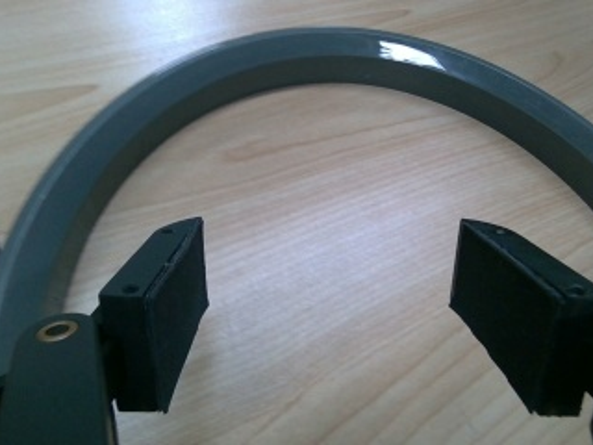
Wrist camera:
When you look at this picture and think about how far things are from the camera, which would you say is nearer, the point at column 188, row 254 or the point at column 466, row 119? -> From the camera's viewpoint, the closer of the point at column 188, row 254 and the point at column 466, row 119 is the point at column 188, row 254.
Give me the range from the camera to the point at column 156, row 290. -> From the lens, the point at column 156, row 290 is about 6.8 cm away.
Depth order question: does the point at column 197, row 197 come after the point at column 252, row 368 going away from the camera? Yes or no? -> yes
